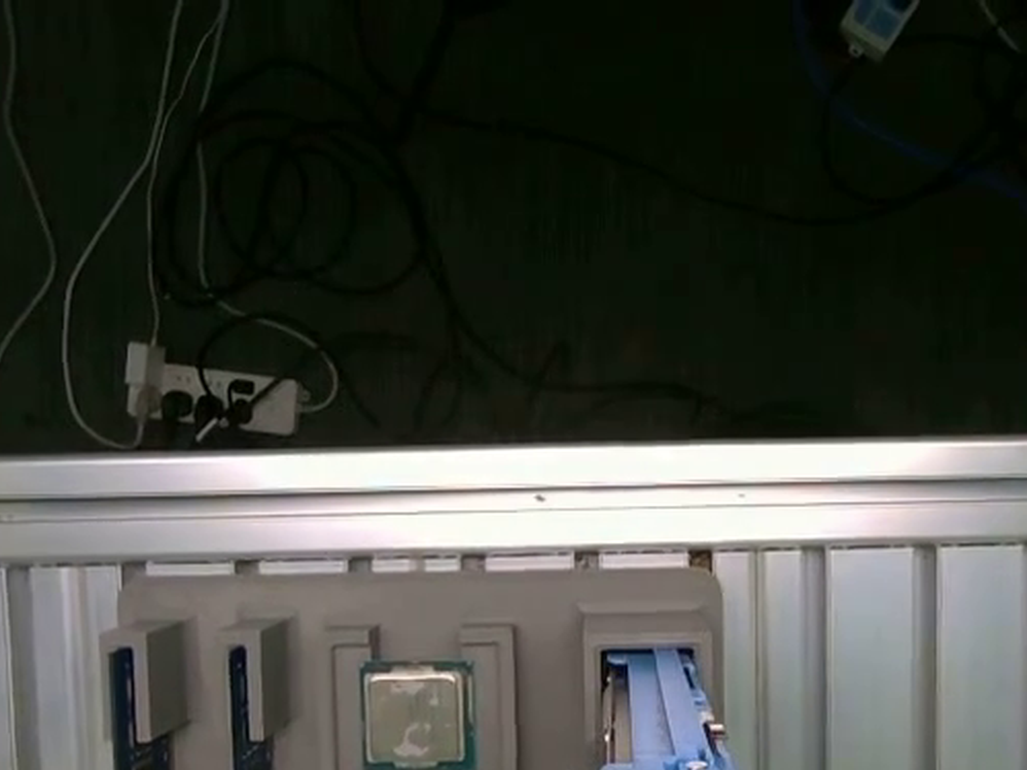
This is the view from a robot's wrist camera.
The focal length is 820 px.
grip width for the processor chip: 34 mm
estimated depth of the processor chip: 268 mm
